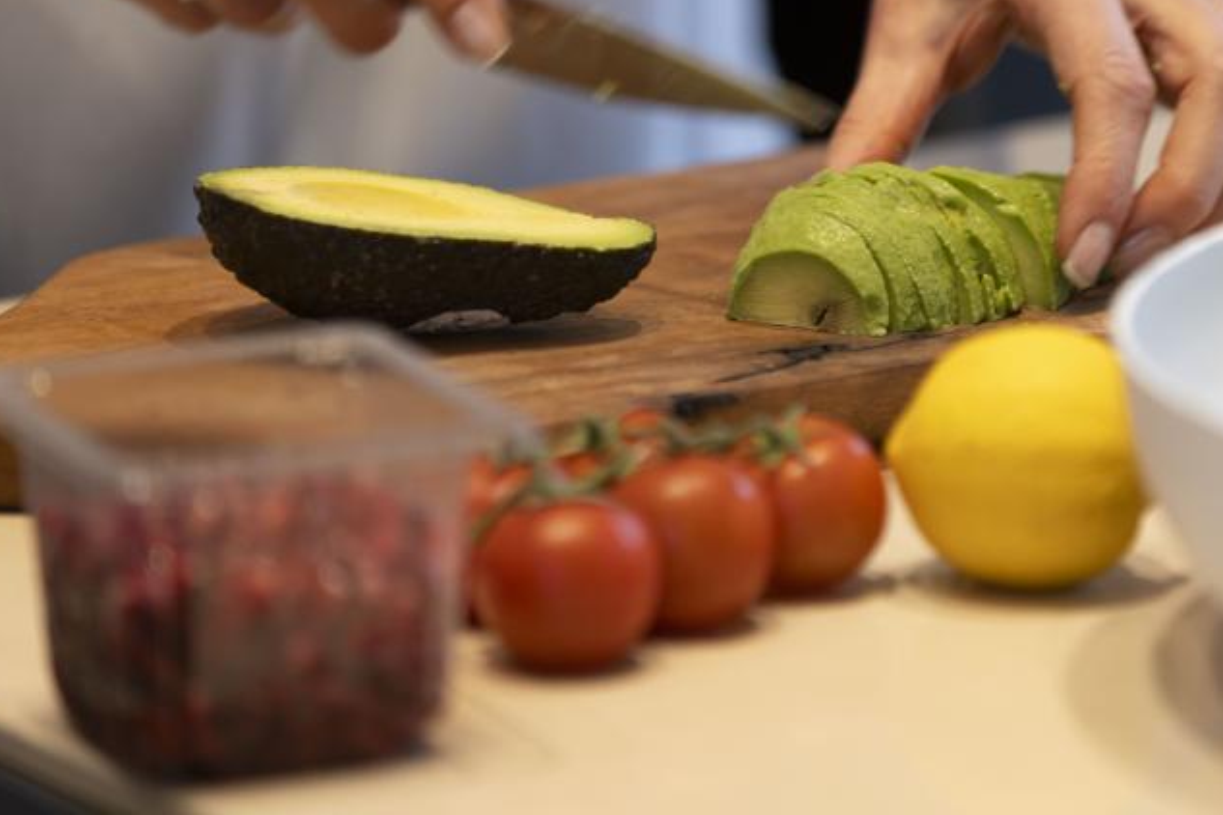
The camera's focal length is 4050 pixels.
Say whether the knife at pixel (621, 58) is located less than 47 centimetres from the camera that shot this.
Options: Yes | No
No
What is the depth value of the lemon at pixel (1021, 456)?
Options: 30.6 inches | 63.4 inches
30.6 inches
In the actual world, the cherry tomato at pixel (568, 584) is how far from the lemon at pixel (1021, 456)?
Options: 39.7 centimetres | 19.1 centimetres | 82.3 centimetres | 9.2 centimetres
9.2 centimetres
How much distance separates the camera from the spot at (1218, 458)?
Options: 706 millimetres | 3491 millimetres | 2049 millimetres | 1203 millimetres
706 millimetres
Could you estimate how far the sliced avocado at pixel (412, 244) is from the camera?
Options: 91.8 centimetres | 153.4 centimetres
91.8 centimetres
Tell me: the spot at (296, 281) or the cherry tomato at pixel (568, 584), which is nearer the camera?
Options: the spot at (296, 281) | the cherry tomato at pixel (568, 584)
the cherry tomato at pixel (568, 584)
